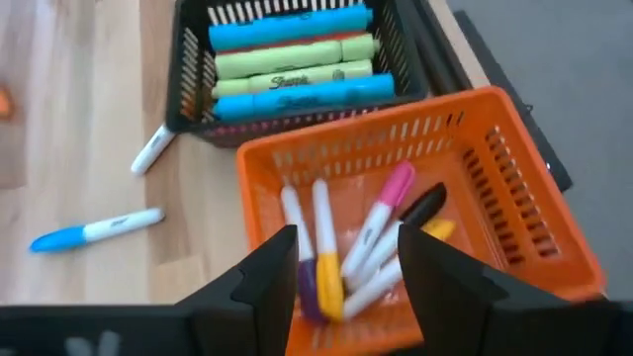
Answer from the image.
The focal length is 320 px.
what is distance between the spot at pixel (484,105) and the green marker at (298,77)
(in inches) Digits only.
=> 4.9
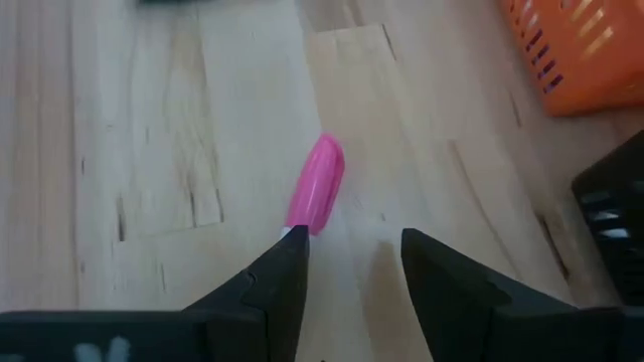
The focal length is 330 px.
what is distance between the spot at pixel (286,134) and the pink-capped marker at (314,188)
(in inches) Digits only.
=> 0.9
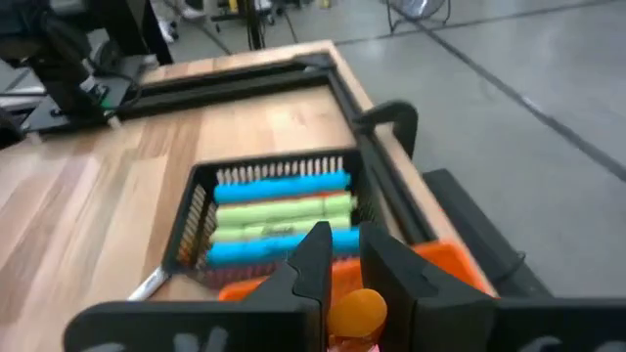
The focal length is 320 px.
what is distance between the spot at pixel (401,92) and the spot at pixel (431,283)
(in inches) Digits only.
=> 82.8
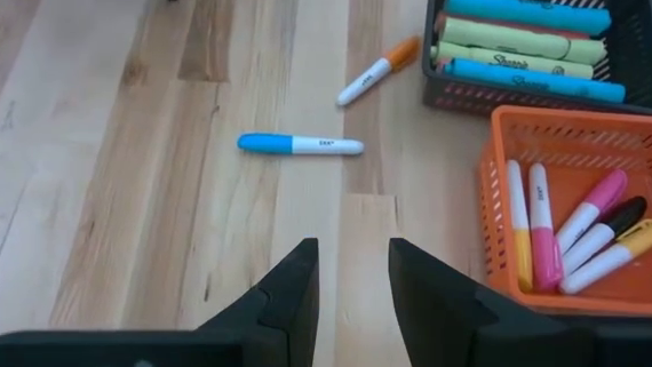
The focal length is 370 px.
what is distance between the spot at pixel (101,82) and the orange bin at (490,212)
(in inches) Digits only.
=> 11.6
